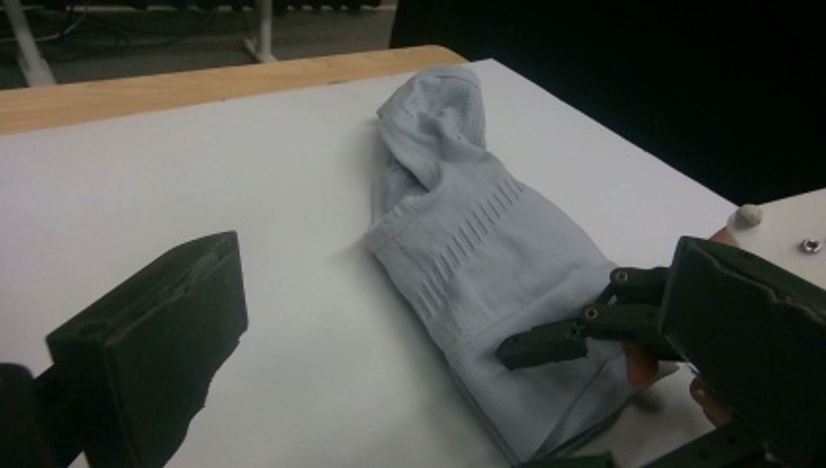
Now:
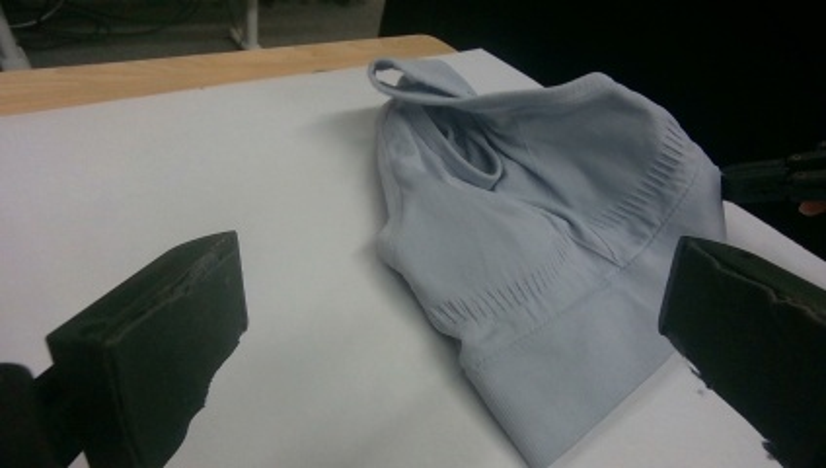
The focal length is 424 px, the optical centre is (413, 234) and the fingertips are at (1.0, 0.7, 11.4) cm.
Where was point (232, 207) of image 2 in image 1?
[245, 214]
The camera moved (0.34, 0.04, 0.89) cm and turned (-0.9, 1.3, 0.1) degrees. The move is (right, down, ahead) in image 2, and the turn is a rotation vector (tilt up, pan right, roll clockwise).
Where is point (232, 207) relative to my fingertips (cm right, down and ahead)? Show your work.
In image 1: (245, 214)
Lens distortion: small
Corrected for the turn = (245, 214) rotated by (0.9, -1.3, -0.1) degrees = (234, 207)
Disparity in x = 234 - 232 = 2 px, too small to triangulate
Estimated depth ≈ 27.3 cm
Right of the camera = (x - centre x) * depth / focal length = (232 - 413) * 27.3 / 424 = -11.7 cm
Down from the camera = (y - centre y) * depth / focal length = (207 - 234) * 27.3 / 424 = -1.7 cm
From the fingertips = (right, down, depth) - fingertips = (-11.7, -1.7, 27.3) - (1.0, 0.7, 11.4) = (-12.7, -2.4, 15.9) cm
If I closed now, would that point be between the fingertips? no
